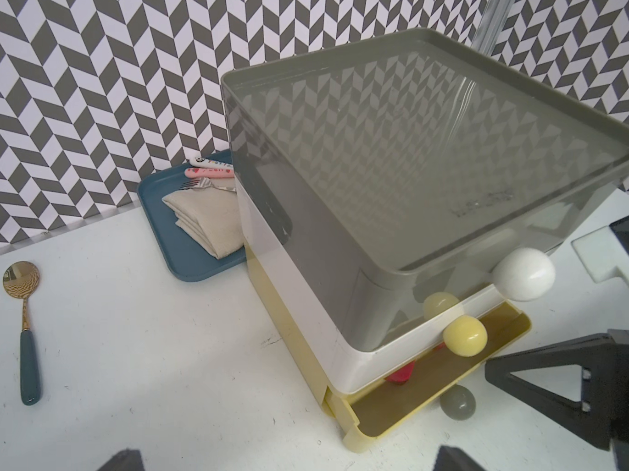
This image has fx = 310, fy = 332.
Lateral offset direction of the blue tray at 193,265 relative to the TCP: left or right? left
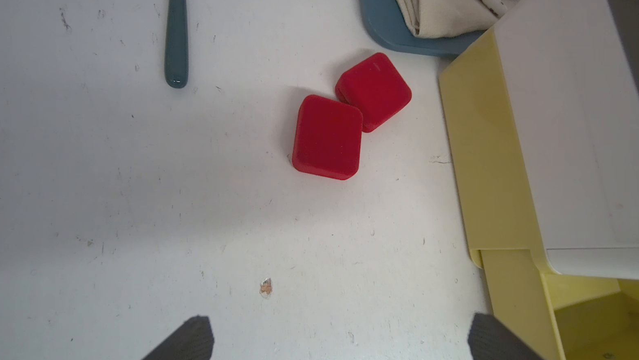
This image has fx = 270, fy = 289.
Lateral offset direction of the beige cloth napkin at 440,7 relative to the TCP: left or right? right
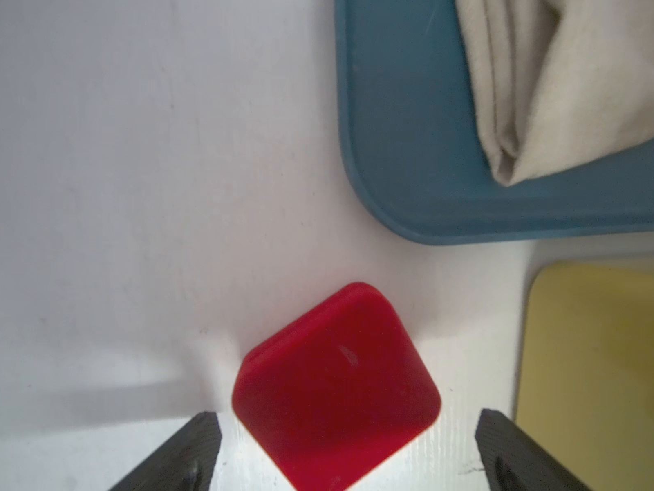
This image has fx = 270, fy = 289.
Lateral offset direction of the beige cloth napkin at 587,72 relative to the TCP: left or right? right
